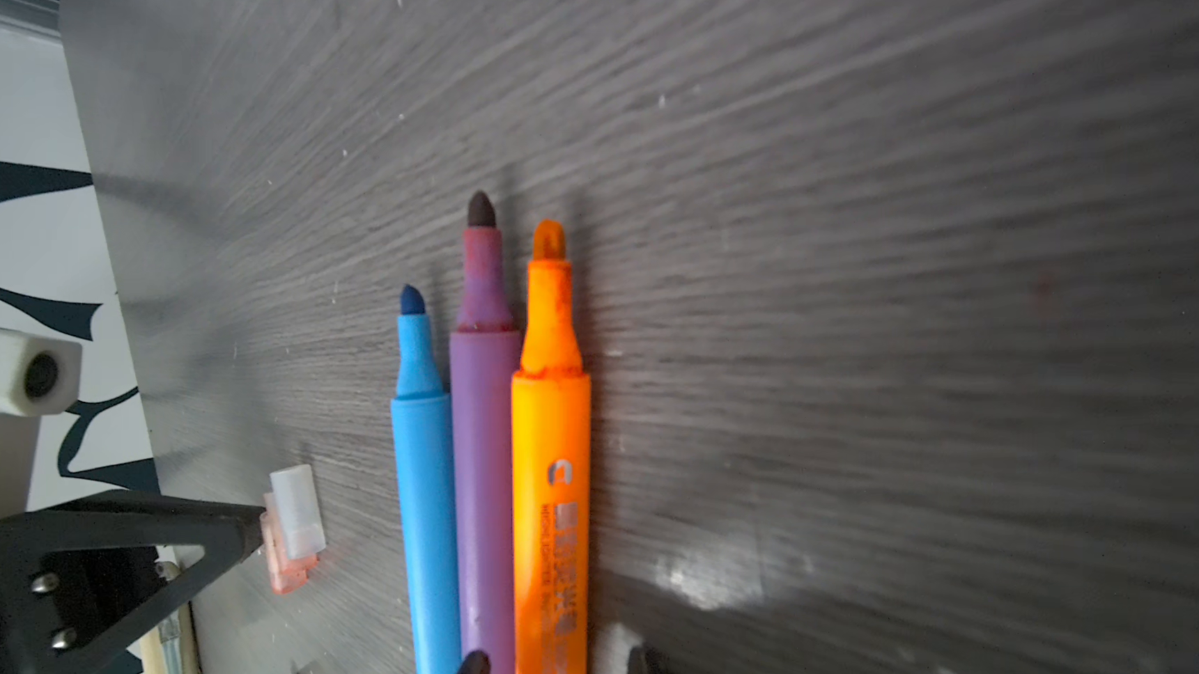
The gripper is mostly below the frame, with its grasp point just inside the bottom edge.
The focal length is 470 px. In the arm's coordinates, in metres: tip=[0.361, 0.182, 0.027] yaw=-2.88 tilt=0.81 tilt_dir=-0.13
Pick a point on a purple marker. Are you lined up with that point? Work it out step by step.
Purple marker: at (485, 490)
Spot straight below the gripper: (565, 668)
Error right in the picture ≈ -0.019 m
Error up in the picture ≈ 0.032 m
Picture right, in the arm's axes = (cos(yaw), sin(yaw)) = (cos(-2.88), sin(-2.88)) = (-0.966, -0.259)
Picture up, in the arm's axes = (-sin(yaw), cos(yaw)) = (0.259, -0.966)
Move = error right * picture right + error up * picture up = -0.019 * (-0.966, -0.259) + 0.032 * (0.259, -0.966) = (0.027, -0.026) m
Goal = tip + move = (0.361, 0.182) + (0.027, -0.026) = (0.388, 0.156) m
Length of the move = sqrt(0.027^2 + (-0.026)^2) = 0.037 m
Lined up (within 0.02 m)? 0.037 >= 0.02, so no
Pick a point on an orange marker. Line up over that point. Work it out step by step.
Orange marker: at (552, 563)
Spot straight below the gripper: (565, 668)
Error right in the picture ≈ 0.000 m
Error up in the picture ≈ 0.023 m
Picture right, in the arm's axes = (cos(yaw), sin(yaw)) = (cos(-2.88), sin(-2.88)) = (-0.966, -0.259)
Picture up, in the arm's axes = (-sin(yaw), cos(yaw)) = (0.259, -0.966)
Move = error right * picture right + error up * picture up = 0.000 * (-0.966, -0.259) + 0.023 * (0.259, -0.966) = (0.006, -0.022) m
Goal = tip + move = (0.361, 0.182) + (0.006, -0.022) = (0.367, 0.160) m
Length of the move = sqrt(0.006^2 + (-0.022)^2) = 0.023 m
Lined up to begin with (within 0.02 m)? 0.023 >= 0.02, so no
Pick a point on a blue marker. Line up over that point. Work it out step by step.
Blue marker: at (423, 525)
Spot straight below the gripper: (565, 668)
Error right in the picture ≈ -0.046 m
Error up in the picture ≈ 0.017 m
Picture right, in the arm's axes = (cos(yaw), sin(yaw)) = (cos(-2.88), sin(-2.88)) = (-0.966, -0.259)
Picture up, in the arm's axes = (-sin(yaw), cos(yaw)) = (0.259, -0.966)
Move = error right * picture right + error up * picture up = -0.046 * (-0.966, -0.259) + 0.017 * (0.259, -0.966) = (0.049, -0.005) m
Goal = tip + move = (0.361, 0.182) + (0.049, -0.005) = (0.410, 0.177) m
Length of the move = sqrt(0.049^2 + (-0.005)^2) = 0.049 m
Lined up to begin with (within 0.02 m)? 0.049 >= 0.02, so no
